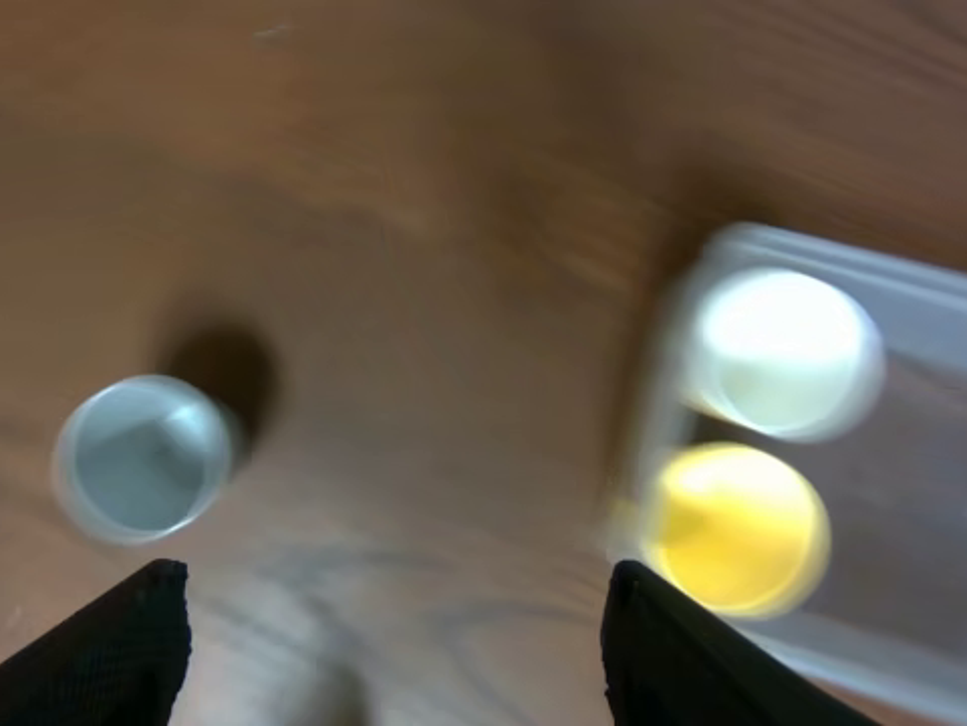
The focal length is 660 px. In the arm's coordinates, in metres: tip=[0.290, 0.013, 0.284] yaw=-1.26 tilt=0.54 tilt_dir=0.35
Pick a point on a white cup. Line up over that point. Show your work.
White cup: at (780, 374)
Spot straight below the gripper: (407, 469)
Error right in the image ≈ 0.182 m
Error up in the image ≈ 0.053 m
Image right, in the arm's axes = (cos(yaw), sin(yaw)) = (cos(-1.26), sin(-1.26)) = (0.306, -0.952)
Image up, in the arm's axes = (-sin(yaw), cos(yaw)) = (0.952, 0.306)
Move = error right · image right + error up · image up = 0.182 · (0.306, -0.952) + 0.053 · (0.952, 0.306) = (0.106, -0.157) m
Goal = tip + move = (0.290, 0.013) + (0.106, -0.157) = (0.396, -0.144) m
Length of the move = √(0.106² + (-0.157)²) = 0.189 m
Lined up to begin with (within 0.02 m)? 0.189 ≥ 0.02, so no
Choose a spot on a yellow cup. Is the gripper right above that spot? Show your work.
Yellow cup: at (736, 535)
Spot straight below the gripper: (407, 469)
Error right in the image ≈ 0.160 m
Error up in the image ≈ -0.025 m
Image right, in the arm's axes = (cos(yaw), sin(yaw)) = (cos(-1.26), sin(-1.26)) = (0.306, -0.952)
Image up, in the arm's axes = (-sin(yaw), cos(yaw)) = (0.952, 0.306)
Move = error right · image right + error up · image up = 0.160 · (0.306, -0.952) + (-0.025) · (0.952, 0.306) = (0.025, -0.160) m
Goal = tip + move = (0.290, 0.013) + (0.025, -0.160) = (0.315, -0.147) m
Length of the move = √(0.025² + (-0.160)²) = 0.162 m
Lined up (within 0.02 m)? 0.162 ≥ 0.02, so no
